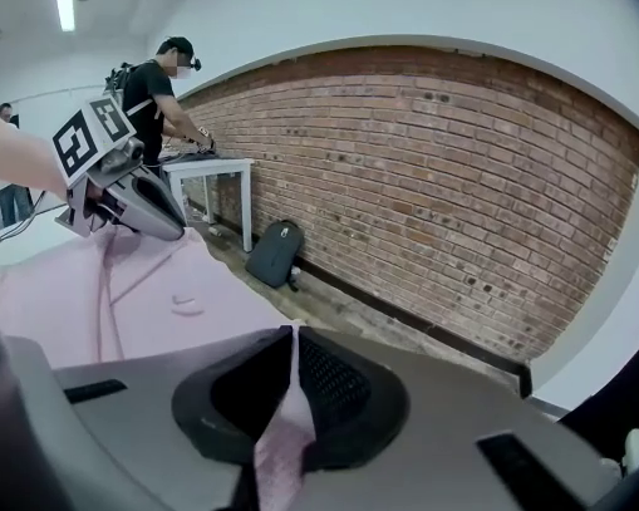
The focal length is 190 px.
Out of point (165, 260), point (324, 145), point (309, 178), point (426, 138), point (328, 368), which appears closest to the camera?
point (328, 368)

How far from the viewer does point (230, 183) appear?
1569 mm

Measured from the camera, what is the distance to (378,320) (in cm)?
116.7

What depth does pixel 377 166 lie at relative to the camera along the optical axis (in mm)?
895

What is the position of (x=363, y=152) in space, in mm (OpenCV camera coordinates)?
(239, -528, 898)

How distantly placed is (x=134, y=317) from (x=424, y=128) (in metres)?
1.071

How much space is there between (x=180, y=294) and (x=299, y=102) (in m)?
1.248

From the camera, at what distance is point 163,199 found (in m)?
0.198

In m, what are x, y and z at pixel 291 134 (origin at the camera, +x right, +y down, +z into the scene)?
(-0.163, -0.769, 1.059)

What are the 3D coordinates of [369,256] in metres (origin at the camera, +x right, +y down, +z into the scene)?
(0.301, 0.010, 1.135)

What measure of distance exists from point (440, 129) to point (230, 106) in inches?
62.02

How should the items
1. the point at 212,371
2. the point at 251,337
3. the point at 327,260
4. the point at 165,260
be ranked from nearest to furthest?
the point at 212,371
the point at 251,337
the point at 165,260
the point at 327,260

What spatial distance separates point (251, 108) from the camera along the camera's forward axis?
112.0cm

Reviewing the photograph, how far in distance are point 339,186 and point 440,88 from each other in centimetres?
70.6

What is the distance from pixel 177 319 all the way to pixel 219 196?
1977 millimetres

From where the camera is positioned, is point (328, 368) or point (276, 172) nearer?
point (328, 368)

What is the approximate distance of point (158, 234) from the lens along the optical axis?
0.184 m

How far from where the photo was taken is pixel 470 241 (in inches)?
31.43

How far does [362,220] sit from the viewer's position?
3.494ft

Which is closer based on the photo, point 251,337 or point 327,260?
point 251,337

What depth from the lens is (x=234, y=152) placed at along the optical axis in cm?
139.2

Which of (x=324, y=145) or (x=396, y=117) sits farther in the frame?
(x=324, y=145)

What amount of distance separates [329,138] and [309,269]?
2.989ft
